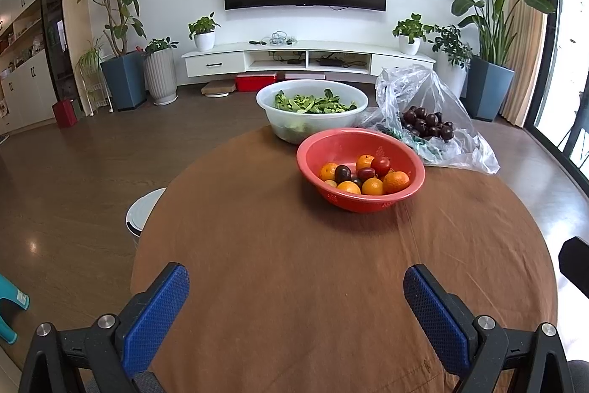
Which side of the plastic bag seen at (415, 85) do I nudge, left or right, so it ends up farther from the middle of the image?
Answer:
left
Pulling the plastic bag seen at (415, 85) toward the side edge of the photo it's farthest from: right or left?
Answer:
left
